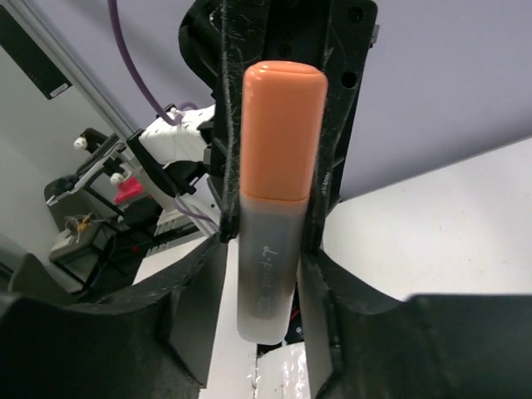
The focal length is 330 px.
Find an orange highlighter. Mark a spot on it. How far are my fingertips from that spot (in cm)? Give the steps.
Where the fingertips would meet: pixel (260, 239), depth ~ 14.9 cm
Orange highlighter: pixel (283, 91), depth ~ 9.3 cm
Ahead = object depth - fingertip depth = 9.3 - 14.9 = -5.6 cm
Right of the fingertips ~ 0.9 cm
Down from the fingertips ~ -4.9 cm
Total distance = sqrt(ahead**2 + right**2 + down**2) = sqrt((-5.6)**2 + 0.9**2 + (-4.9)**2) = 7.5 cm
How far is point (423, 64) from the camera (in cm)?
67.2
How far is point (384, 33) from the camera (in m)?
0.637
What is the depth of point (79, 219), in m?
2.433
